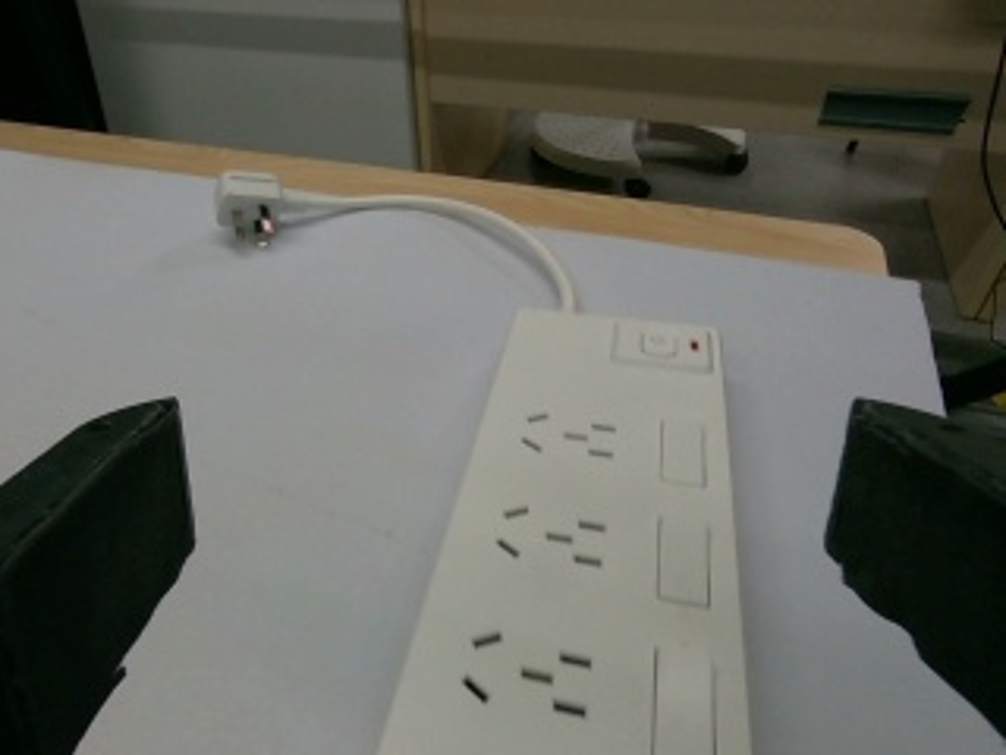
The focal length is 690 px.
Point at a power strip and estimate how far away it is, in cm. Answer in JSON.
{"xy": [576, 655], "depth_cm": 17.4}
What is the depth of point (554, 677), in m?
0.17
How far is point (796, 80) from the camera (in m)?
1.21
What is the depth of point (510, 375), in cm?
26.3
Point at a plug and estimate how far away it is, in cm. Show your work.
Position in the image: (249, 196)
Edges: (249, 174), (249, 240)
Span in pixels = 240 - 174 = 66 px
Physical span ~ 4.0 cm
Distance from the camera = focal length * physical span / span in pixels = 690 * 4.0 / 66 = 41.8 cm
